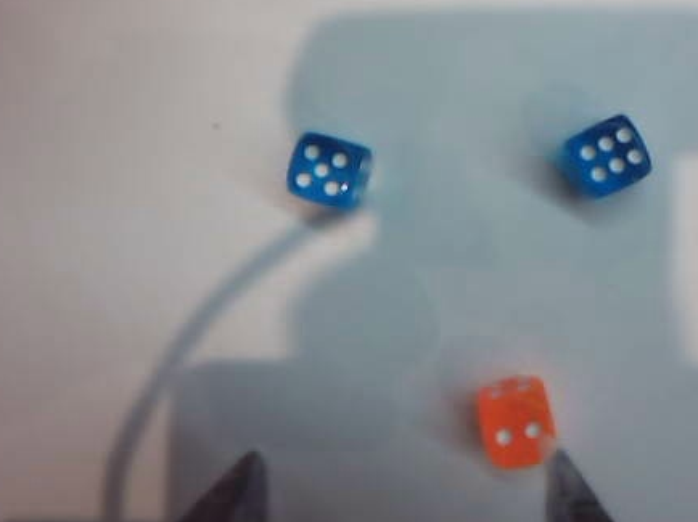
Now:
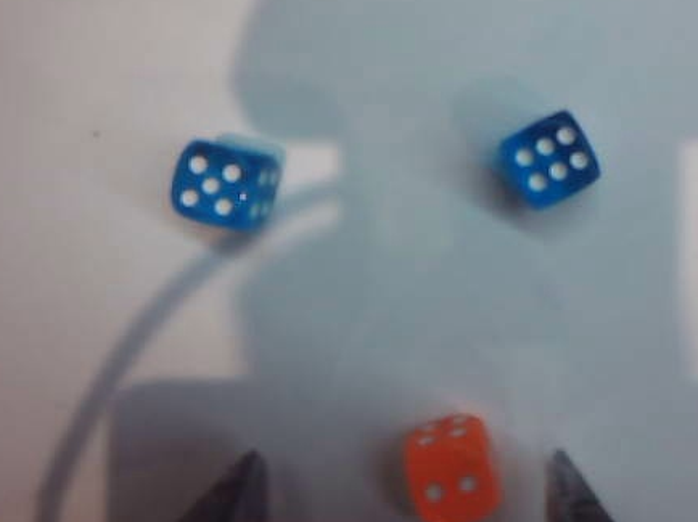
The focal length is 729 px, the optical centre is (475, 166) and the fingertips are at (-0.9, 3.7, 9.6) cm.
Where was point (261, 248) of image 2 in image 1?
[354, 228]
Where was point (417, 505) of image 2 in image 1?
[488, 445]
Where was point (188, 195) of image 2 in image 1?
[303, 177]
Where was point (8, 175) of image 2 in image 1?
[139, 160]
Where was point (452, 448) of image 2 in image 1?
[518, 402]
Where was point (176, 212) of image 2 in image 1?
[290, 193]
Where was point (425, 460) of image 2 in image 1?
[495, 410]
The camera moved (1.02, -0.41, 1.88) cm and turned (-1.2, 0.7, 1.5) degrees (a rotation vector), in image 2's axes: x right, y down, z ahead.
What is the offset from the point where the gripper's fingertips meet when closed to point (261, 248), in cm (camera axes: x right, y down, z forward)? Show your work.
In image 1: (354, 228)
Lens distortion: small
Corrected for the turn = (354, 228) rotated by (1.2, -0.7, -1.5) degrees = (346, 216)
Parallax in x = 346 − 261 = 85 px
Pixels from centre = 346 − 475 = -129 px
Depth = (focal length × move right − pixels from centre × move ahead) ÷ parallax = (729 × 1.02 − (-129) × 1.88) ÷ 85 = (743.58 − (-242.52)) ÷ 85 = 986.1 ÷ 85 = 11.6 cm
Right of the camera = (x − centre x) × depth ÷ focal length = (261 − 475) × 11.6 ÷ 729 = -3.4 cm
Down from the camera = (y − centre y) × depth ÷ focal length = (248 − 166) × 11.6 ÷ 729 = 1.3 cm
Offset = (right, down, depth) − fingertips = (-3.4, 1.3, 11.6) − (-0.9, 3.7, 9.6) = (-2.5, -2.4, 2.0) cm
Between the fingers? no
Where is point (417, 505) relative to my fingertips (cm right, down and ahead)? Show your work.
In image 1: (488, 445)
Lens distortion: small
Corrected for the turn = (488, 445) rotated by (1.2, -0.7, -1.5) degrees = (486, 427)
Parallax in y = 427 − 505 = -78 px
Pixels from centre = 427 − 166 = 261 px
Depth = (focal length × move down − pixels from centre × move ahead) ÷ parallax = (729 × (-0.41) − 261 × 1.88) ÷ (-78) = (-298.89 − 490.68) ÷ (-78) = -789.57 ÷ (-78) = 10.1 cm
Right of the camera = (x − centre x) × depth ÷ focal length = (417 − 475) × 10.1 ÷ 729 = -0.8 cm
Down from the camera = (y − centre y) × depth ÷ focal length = (505 − 166) × 10.1 ÷ 729 = 4.7 cm
Offset = (right, down, depth) − fingertips = (-0.8, 4.7, 10.1) − (-0.9, 3.7, 9.6) = (0.1, 1.0, 0.5) cm
Between the fingers? maybe
